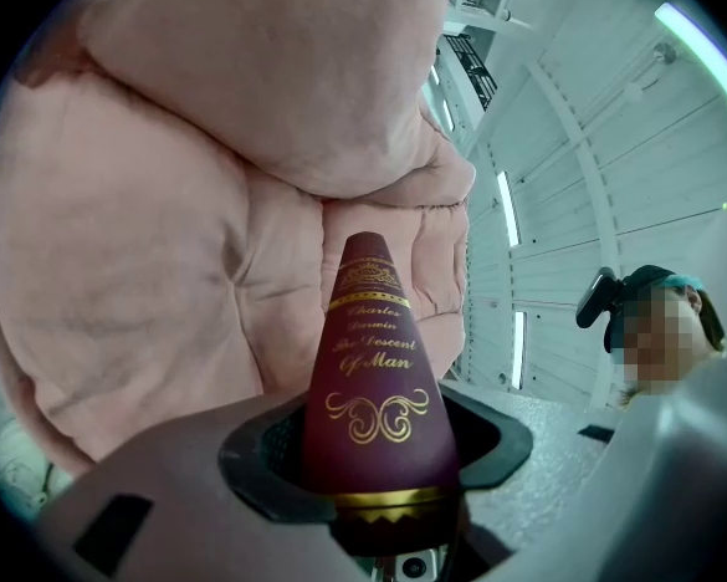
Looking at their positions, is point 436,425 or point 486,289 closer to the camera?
point 436,425

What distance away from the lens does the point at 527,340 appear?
2.156 m

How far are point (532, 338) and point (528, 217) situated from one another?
168.3 cm

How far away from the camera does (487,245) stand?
111.71 inches

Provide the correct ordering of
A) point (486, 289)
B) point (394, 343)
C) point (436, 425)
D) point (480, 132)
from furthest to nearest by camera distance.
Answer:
point (486, 289) → point (480, 132) → point (394, 343) → point (436, 425)

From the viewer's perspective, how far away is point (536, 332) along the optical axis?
197.1 cm

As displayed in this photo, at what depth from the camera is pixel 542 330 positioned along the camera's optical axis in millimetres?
1852

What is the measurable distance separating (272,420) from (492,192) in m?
3.474

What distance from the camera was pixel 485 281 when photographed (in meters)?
3.120

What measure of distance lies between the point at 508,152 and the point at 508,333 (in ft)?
9.092

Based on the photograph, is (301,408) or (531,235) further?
(531,235)

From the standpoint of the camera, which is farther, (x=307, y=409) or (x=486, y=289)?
(x=486, y=289)

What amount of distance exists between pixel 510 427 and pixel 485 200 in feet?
11.823

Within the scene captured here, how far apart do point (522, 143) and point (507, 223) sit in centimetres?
112.2

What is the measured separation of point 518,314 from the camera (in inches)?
90.73

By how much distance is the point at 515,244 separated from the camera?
2166mm

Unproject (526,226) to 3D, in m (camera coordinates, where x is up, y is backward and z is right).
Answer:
(0.847, -1.885, 2.100)

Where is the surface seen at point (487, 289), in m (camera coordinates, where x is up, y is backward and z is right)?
(0.039, -3.073, 2.297)

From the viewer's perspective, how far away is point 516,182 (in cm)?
183.4

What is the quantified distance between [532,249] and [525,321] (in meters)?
1.058

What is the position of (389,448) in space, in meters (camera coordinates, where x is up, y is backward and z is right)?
(-0.054, -0.052, 0.008)

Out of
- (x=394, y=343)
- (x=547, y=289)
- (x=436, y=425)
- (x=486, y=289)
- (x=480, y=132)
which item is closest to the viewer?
(x=436, y=425)

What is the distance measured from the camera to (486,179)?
2.427m
